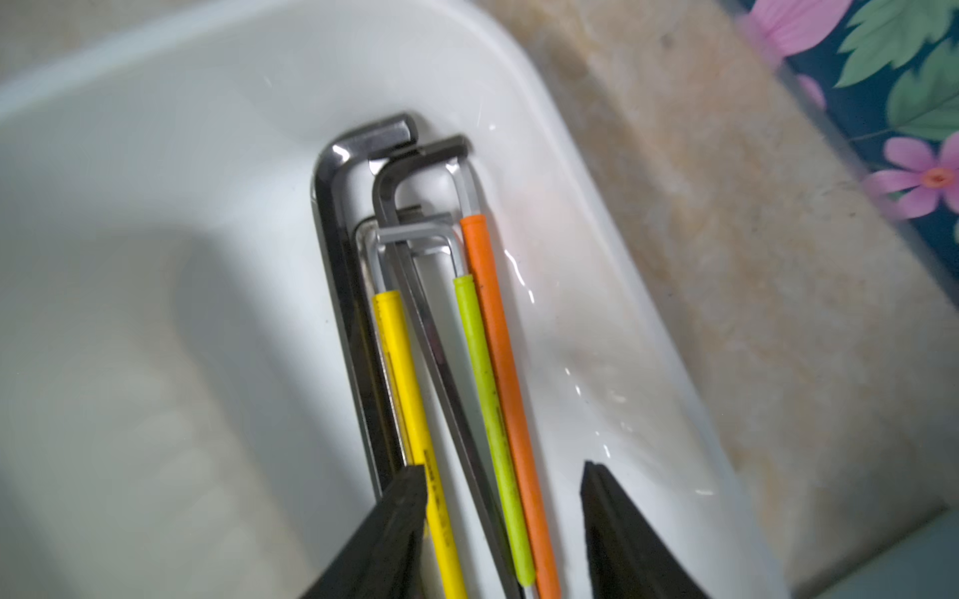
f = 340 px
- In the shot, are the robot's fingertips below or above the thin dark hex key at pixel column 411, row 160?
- The robot's fingertips appear below the thin dark hex key at pixel column 411, row 160 in the shot.
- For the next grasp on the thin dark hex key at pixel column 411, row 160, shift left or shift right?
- That's left.
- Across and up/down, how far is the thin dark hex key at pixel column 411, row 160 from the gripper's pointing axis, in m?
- Go 0.033 m to the left and 0.072 m up.
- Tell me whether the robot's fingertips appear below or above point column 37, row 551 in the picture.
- In the picture, the robot's fingertips are above point column 37, row 551.
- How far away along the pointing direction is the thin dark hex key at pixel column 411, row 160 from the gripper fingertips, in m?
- Around 0.081 m to go.
